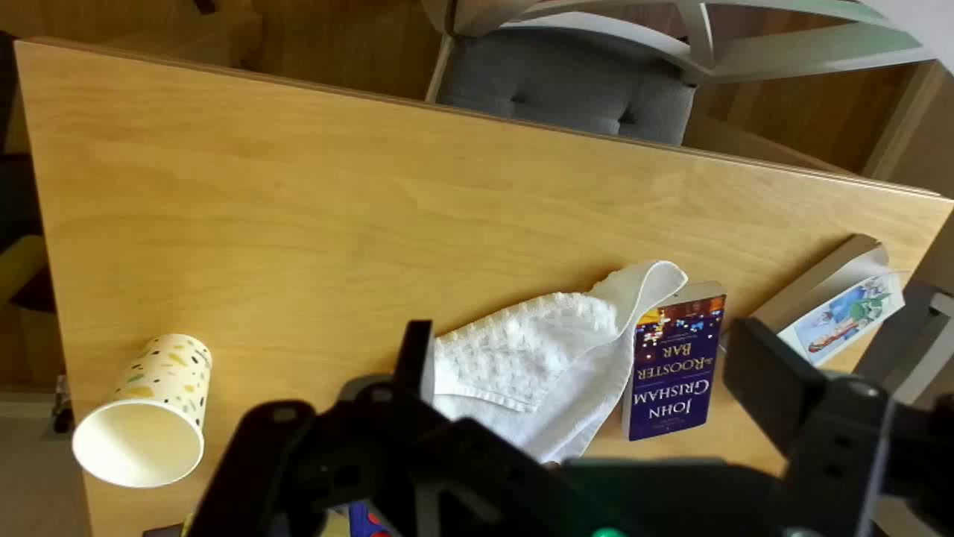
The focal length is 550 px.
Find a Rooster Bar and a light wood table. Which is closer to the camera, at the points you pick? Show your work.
Rooster Bar: at (674, 373), depth ≈ 64.6 cm
Light wood table: at (261, 246), depth ≈ 49.1 cm
Compare the depths: 49.1 < 64.6
Closer to the camera: light wood table
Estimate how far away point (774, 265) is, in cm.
61.4
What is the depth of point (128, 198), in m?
0.451
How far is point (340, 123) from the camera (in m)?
0.455
